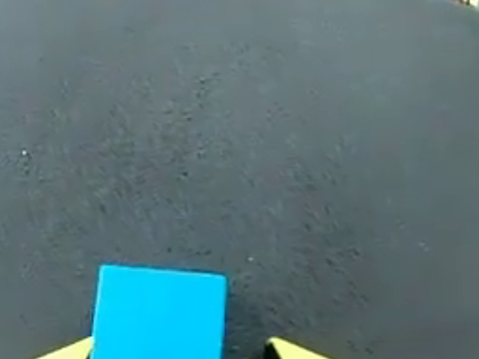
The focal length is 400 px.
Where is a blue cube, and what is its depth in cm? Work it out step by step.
Location: (159, 328)
Edges: (91, 326), (224, 340)
Apparent size = sqrt((224 - 91)^2 + (340 - 326)^2) = 134 px
True size: about 3.2 cm
Depth = focal length * true size / apparent size = 400 * 3.2 / 134 = 9.6 cm
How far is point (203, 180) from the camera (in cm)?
13.0
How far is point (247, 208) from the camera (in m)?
0.13
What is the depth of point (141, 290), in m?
0.09
